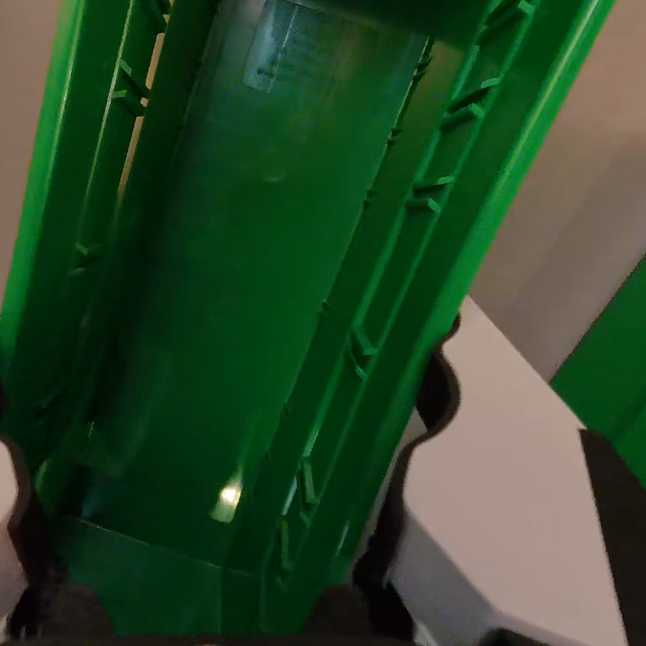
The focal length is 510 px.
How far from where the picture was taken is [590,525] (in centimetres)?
7.8

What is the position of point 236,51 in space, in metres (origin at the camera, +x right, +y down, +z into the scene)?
(-0.032, -0.095, 0.177)

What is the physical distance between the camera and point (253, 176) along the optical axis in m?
0.188

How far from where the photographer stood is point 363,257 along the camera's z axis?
0.576ft

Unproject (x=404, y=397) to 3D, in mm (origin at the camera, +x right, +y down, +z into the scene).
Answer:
(16, 17, 123)

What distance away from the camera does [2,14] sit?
172 millimetres

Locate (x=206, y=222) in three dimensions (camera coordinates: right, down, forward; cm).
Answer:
(-4.6, -3.8, 18.8)

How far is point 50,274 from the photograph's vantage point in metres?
0.110

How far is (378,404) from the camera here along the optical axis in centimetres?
13.0

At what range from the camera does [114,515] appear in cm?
20.7

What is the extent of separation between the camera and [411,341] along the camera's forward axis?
12.3 cm

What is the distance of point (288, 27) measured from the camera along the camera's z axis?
179 mm
